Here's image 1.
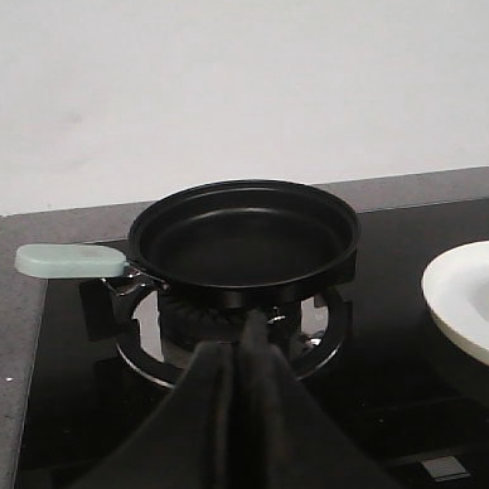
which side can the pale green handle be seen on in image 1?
left

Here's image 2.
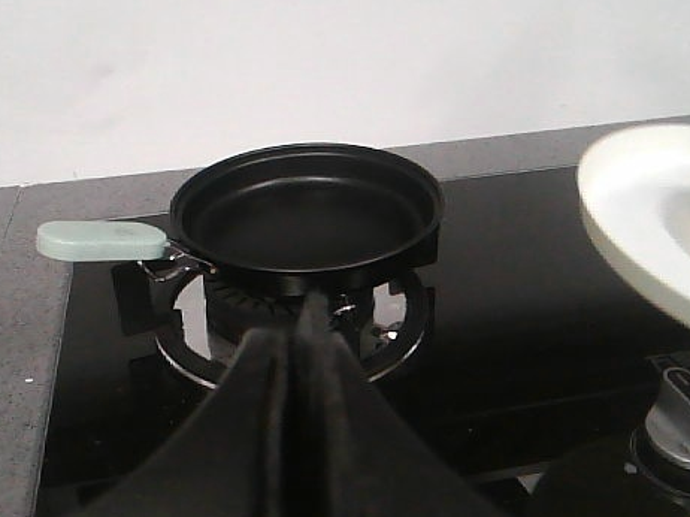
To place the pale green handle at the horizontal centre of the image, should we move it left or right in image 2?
right

